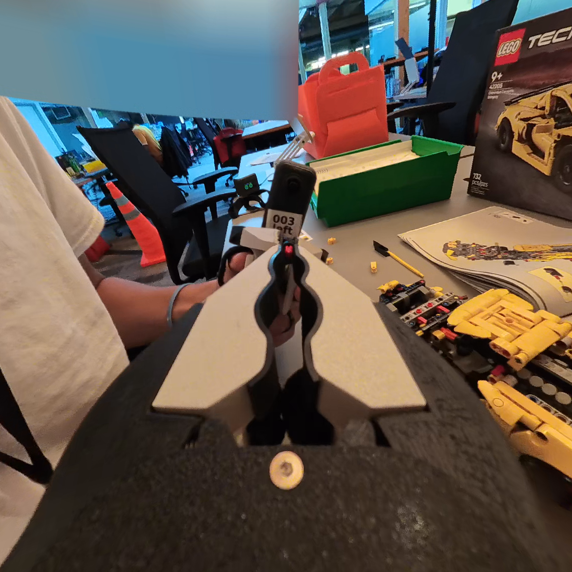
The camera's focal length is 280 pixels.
**What's the distance from my viewpoint to the white T-shirt at (13, 234)?**
Roughly 20.5 cm from the viewpoint.

**Which of the part-built yellow lego car at (520, 352) and the green bin at (383, 180) is at the greater distance from the camera?**
I think the green bin.

**i need the depth for the orange bag at (344, 104)**
Maybe 94.8 cm.

**Measure how far the orange bag at (344, 104) and the part-built yellow lego car at (520, 352) are from each other.**
Approximately 101.9 cm.

